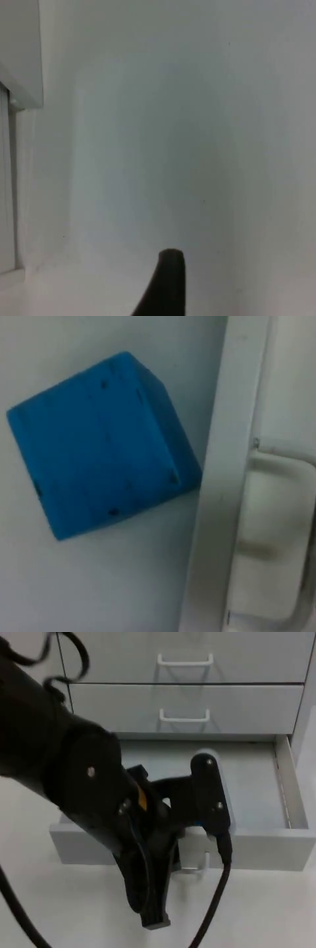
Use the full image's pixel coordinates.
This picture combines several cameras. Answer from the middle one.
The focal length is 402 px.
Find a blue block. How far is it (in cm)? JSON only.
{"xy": [100, 474], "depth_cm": 14.5}
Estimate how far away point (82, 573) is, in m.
0.20
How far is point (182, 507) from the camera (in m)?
0.19
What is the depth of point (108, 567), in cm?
19.8
